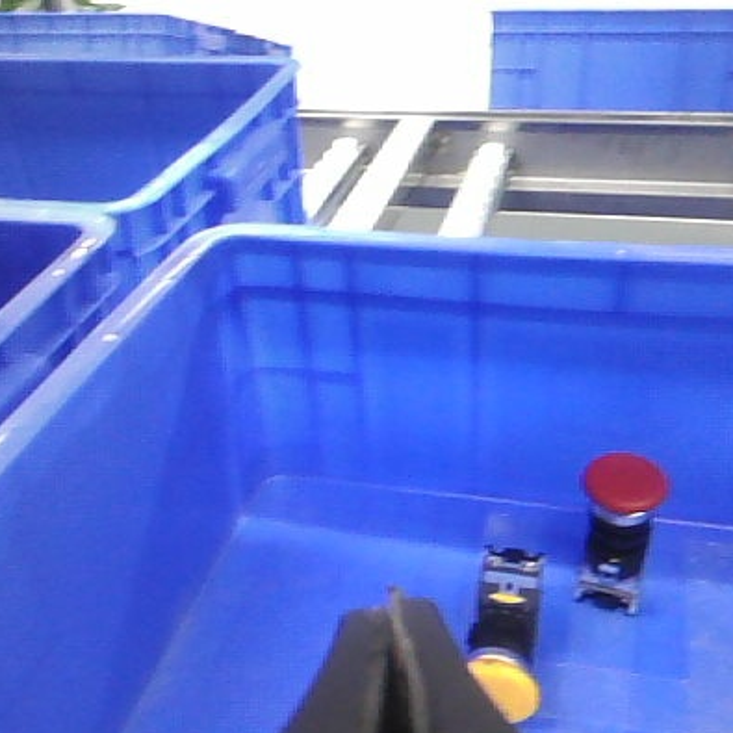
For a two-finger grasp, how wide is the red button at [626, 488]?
roughly 38 millimetres

